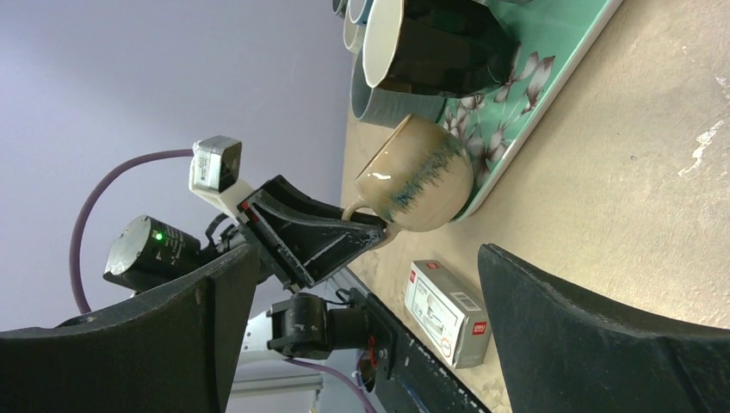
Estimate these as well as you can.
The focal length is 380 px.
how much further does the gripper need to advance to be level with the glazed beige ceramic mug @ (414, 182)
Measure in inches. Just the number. 5.1
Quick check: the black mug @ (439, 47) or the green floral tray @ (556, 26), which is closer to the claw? black mug
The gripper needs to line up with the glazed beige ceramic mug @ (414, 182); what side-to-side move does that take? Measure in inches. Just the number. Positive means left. -1.4
